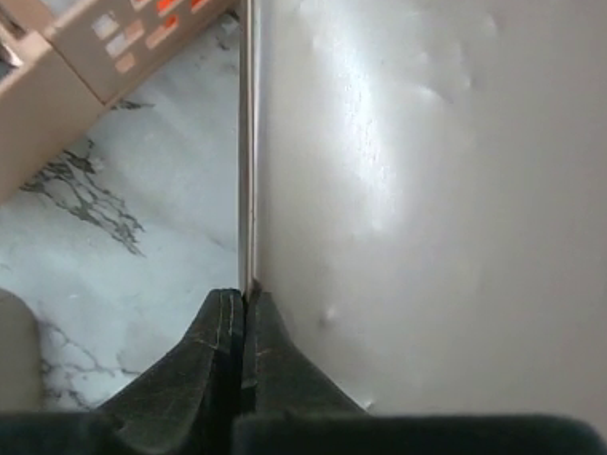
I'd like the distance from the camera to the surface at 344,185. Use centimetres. 14.9
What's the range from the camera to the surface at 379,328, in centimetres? 15.5
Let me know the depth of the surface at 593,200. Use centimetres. 16.2
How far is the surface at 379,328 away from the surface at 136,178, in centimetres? 12.9
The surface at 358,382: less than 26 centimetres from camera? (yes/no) Yes
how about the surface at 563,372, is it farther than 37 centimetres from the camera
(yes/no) No
